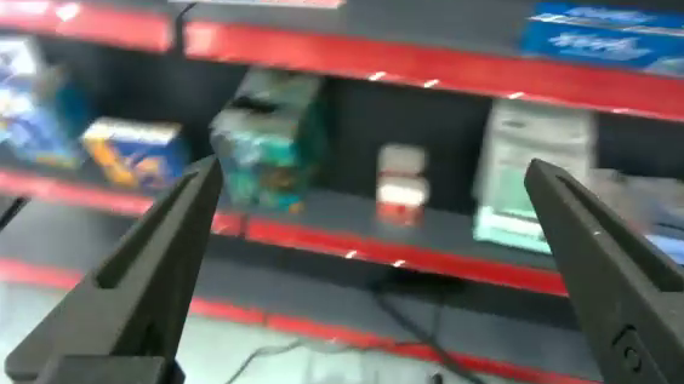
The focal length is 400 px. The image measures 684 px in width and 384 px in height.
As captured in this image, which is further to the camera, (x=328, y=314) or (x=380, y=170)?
(x=328, y=314)

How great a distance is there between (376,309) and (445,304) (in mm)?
181

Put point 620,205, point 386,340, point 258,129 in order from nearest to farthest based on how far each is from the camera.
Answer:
1. point 258,129
2. point 620,205
3. point 386,340

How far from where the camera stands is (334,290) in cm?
100.4

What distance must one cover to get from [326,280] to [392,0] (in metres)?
0.712

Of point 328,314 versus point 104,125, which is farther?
point 328,314

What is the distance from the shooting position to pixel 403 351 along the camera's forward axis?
98.3cm

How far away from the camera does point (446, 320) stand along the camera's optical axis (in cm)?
100.5

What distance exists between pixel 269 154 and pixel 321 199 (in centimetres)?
17.0

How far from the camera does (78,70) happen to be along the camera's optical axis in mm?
893

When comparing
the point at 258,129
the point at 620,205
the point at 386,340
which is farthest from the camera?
the point at 386,340

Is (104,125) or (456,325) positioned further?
(456,325)

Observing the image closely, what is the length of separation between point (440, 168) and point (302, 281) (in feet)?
1.468

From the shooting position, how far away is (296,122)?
0.632 m

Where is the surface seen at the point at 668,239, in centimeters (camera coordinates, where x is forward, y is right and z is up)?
(70.5, 58.5, -8.5)

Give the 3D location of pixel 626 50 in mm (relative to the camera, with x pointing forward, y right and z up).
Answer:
(390, 283, 141)

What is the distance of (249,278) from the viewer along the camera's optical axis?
1.006 m

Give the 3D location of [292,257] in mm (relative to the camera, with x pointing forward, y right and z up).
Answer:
(1050, -128, -171)

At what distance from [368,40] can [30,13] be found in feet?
1.328

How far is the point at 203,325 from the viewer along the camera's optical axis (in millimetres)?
1076

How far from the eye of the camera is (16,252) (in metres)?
1.015

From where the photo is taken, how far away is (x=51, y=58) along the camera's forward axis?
2.878 ft

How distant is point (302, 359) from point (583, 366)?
0.689m
